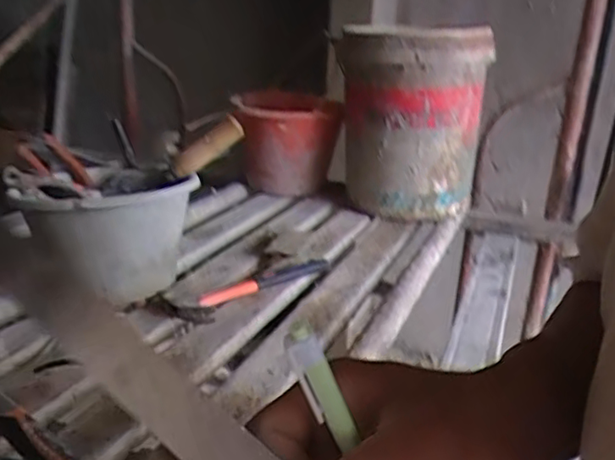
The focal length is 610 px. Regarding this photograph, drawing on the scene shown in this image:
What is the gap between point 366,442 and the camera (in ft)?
0.746

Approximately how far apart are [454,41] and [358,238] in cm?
39.5

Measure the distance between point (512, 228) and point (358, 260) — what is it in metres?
0.491

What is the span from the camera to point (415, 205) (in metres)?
1.188

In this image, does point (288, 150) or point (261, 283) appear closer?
point (261, 283)

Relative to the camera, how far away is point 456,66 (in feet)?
3.636

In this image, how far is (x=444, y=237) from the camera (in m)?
1.137

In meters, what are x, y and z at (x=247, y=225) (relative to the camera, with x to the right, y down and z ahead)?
(-0.116, -0.009, 1.180)

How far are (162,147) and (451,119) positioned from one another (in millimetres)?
966

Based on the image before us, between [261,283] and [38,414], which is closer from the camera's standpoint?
[38,414]

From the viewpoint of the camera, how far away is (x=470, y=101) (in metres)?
1.151

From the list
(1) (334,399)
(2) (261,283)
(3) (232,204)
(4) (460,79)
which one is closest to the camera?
(1) (334,399)

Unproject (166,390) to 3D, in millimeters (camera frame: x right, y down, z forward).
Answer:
(-59, 67, 252)

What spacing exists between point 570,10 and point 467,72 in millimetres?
728

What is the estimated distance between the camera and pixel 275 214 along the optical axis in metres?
1.242

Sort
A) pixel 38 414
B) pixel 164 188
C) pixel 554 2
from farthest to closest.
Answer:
1. pixel 554 2
2. pixel 164 188
3. pixel 38 414

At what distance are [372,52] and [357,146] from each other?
0.614 feet

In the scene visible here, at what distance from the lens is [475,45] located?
110.9 centimetres

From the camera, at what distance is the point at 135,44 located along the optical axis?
5.140 ft

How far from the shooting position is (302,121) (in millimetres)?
1194

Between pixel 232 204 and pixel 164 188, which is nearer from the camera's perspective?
pixel 164 188

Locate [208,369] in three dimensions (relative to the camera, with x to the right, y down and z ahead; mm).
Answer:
(-115, 163, 707)

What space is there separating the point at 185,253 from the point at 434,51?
562 millimetres
